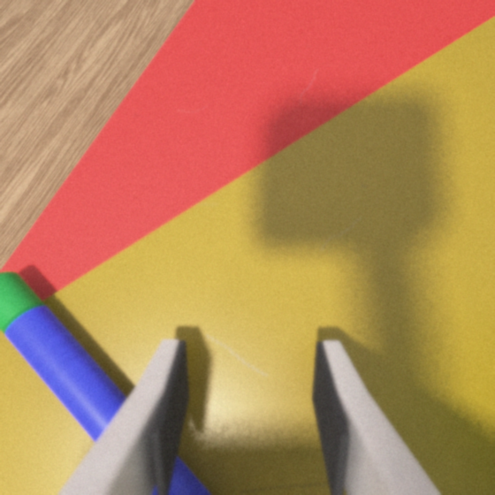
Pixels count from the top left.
Question: Robot, how far forward along the approach axis is pixel [42, 218] from your fingertips? (in m) Tell me briefly.
Answer: That'd be 0.028 m.

Question: Pixel [483, 37] within 0.25 m of the fingers' ends? Return a boolean.
Answer: True

Question: What would it take, sideways and vertically, for the arm to point at the marker? (in m) Tell me briefly.
Answer: Move the gripper 0.043 m left and 0.004 m up.

Question: From the camera's perspective on the wrist, up or down to point at pixel [42, 218]? Tell me briefly.
Answer: Up, as the camera sees it.

Question: How far are you from pixel [243, 324]? Measure from the fingertips. (in m) Tell me briefly.
Answer: It's 0.012 m.

Question: So is pixel [42, 218] left of the fingers, or right of them? Tell me briefly.
Answer: Hmm, left.

Question: From this vantage point, how far off is the marker? (in m) Tell me briefly.
Answer: Close to 0.091 m.

